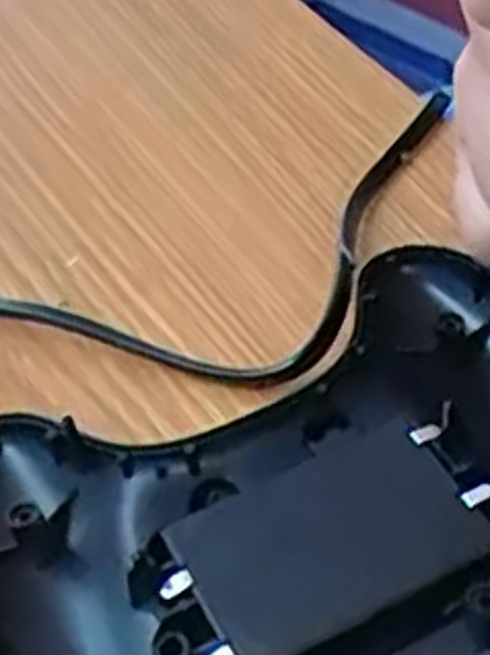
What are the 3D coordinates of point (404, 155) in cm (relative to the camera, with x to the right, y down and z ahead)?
(4.1, -4.4, 29.8)

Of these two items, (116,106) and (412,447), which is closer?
(412,447)

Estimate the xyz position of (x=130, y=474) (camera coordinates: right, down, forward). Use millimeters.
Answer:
(-21, 27, 218)

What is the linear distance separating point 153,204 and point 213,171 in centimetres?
2.0

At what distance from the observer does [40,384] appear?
25.8cm

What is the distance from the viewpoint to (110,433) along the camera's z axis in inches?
9.69

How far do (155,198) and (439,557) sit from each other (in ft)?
0.46

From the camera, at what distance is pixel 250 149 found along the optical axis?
317 mm

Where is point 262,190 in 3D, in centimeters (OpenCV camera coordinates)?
(0.5, -3.5, 29.9)

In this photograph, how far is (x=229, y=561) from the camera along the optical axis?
20.3 centimetres

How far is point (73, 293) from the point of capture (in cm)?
27.8

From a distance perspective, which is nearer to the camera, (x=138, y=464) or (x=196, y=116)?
(x=138, y=464)

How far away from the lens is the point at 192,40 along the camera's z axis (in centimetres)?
36.6

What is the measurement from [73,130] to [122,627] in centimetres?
17.0

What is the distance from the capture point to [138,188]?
1.011 ft

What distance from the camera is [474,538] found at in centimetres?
19.9

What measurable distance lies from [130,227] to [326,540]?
11.9cm

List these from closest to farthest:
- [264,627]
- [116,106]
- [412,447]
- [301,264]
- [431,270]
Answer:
[264,627] → [412,447] → [431,270] → [301,264] → [116,106]

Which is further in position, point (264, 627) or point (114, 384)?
point (114, 384)

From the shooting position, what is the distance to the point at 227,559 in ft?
0.67

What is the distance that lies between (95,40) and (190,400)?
174 millimetres

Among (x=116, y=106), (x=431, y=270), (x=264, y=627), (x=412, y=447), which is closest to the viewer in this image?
(x=264, y=627)

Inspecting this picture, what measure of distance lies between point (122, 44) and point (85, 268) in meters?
0.12
